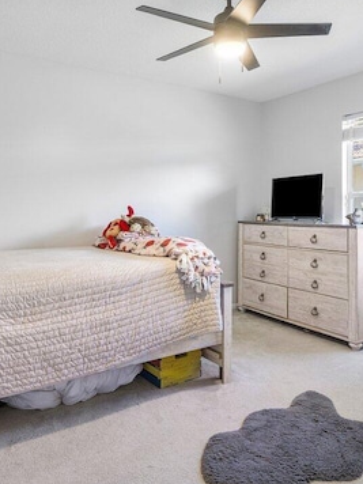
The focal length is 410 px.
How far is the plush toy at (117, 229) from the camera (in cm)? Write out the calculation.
Edge pixels: (134, 209), (103, 248)
True span ≈ 42.1 cm
Span in pixels = sqrt((134 - 103)^2 + (248 - 209)^2) = 50 px
Depth = focal length * true span / span in pixels = 410 * 42.1 / 50 = 345.2 cm
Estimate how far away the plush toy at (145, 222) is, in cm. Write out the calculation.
Edge pixels: (127, 211), (160, 235)
True span ≈ 35.5 cm
Span in pixels = sqrt((160 - 127)^2 + (235 - 211)^2) = 41 px
Depth = focal length * true span / span in pixels = 410 * 35.5 / 41 = 355.0 cm
